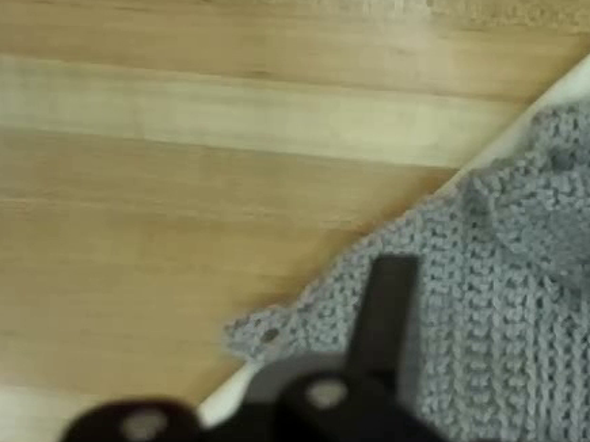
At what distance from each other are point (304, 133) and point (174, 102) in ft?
0.153

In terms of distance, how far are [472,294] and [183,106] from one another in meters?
0.122

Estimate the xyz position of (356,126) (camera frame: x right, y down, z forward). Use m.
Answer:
(0.022, -0.034, 0.357)

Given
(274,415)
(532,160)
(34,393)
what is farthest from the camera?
(34,393)

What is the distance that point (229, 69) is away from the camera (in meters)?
0.360

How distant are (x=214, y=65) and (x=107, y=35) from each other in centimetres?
3.7

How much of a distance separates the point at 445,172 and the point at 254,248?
7.7 cm

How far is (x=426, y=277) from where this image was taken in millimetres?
353

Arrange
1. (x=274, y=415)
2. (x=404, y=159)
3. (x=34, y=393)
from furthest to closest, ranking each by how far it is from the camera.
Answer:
(x=34, y=393)
(x=404, y=159)
(x=274, y=415)

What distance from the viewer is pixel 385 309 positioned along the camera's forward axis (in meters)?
0.137

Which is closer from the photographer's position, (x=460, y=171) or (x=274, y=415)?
(x=274, y=415)

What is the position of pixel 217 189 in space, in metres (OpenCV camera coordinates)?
(-0.027, -0.012, 0.376)

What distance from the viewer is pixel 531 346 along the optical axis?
13.64 inches

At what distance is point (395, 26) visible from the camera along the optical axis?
0.342 metres

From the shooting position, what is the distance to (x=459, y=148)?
0.351m

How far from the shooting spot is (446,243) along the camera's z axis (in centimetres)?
34.5

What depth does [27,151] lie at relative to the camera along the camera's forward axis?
0.387m

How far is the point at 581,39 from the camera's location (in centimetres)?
33.0

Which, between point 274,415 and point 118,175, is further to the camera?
point 118,175

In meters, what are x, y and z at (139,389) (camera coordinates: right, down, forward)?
(-0.058, 0.065, 0.412)

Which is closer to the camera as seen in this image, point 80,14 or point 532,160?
point 532,160

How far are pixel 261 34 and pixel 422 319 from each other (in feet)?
0.375

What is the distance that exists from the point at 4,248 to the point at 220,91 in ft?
0.342
